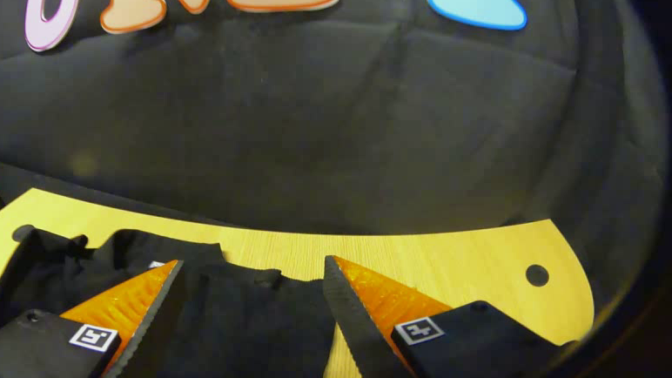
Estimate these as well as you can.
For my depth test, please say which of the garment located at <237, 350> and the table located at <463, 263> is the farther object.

The table.

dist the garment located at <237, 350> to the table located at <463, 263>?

12.3 in.

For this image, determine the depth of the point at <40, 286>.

7.0 in.

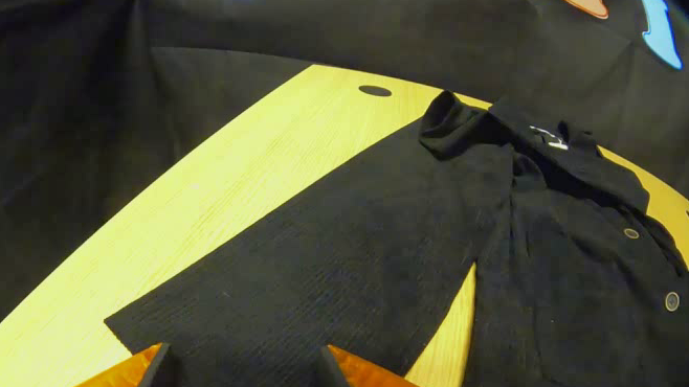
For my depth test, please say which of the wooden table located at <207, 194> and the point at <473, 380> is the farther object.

The wooden table located at <207, 194>.

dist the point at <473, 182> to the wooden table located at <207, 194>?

8.5 in.

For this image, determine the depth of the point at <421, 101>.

18.8 in.

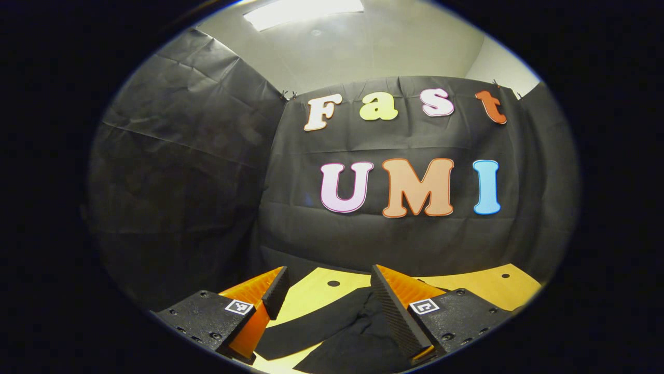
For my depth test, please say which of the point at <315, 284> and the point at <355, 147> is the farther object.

The point at <355, 147>.

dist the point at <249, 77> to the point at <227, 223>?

41.2 in.

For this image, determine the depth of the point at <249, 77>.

29.3 in.

